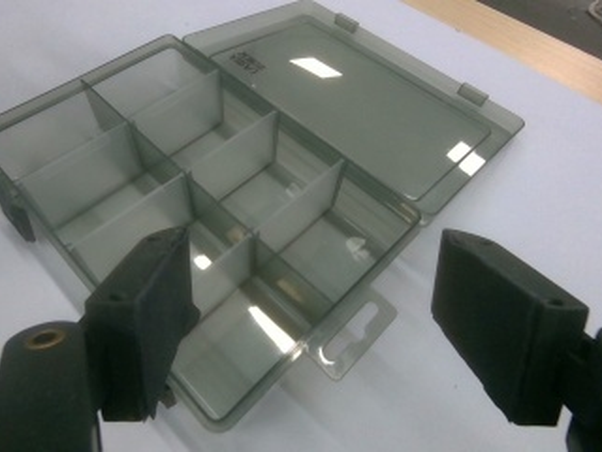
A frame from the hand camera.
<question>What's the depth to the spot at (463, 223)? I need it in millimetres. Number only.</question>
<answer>248</answer>
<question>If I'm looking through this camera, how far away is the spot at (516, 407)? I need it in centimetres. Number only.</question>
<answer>7.4</answer>
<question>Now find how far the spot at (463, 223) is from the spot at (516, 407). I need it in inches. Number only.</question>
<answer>7.3</answer>
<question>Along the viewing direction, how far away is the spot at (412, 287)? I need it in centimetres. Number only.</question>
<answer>22.2</answer>
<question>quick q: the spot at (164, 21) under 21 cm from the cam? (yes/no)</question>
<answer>no</answer>
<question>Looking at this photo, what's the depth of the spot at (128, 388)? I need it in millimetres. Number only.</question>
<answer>67</answer>
